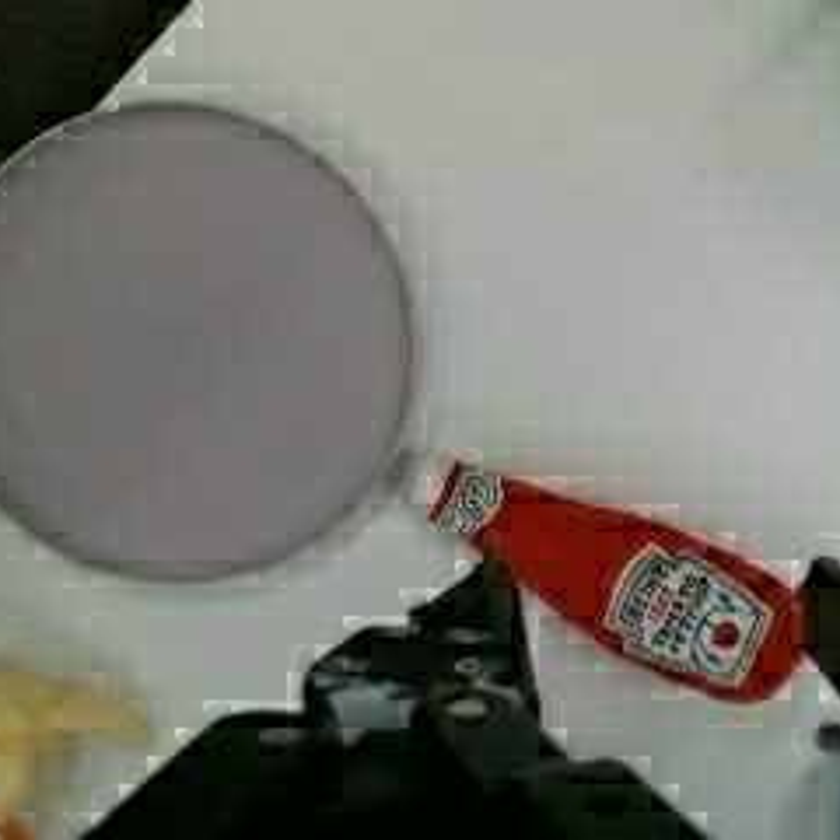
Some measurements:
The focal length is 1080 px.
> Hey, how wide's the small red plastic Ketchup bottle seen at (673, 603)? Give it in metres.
0.059 metres.
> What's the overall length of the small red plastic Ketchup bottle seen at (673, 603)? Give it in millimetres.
212 millimetres.
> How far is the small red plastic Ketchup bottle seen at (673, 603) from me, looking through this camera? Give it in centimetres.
52.6 centimetres.
